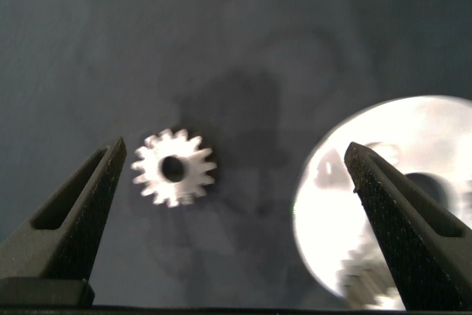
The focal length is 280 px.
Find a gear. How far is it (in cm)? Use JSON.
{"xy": [164, 178], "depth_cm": 15.2}
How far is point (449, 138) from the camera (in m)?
0.161
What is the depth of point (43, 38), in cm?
16.1
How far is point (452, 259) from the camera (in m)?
0.069
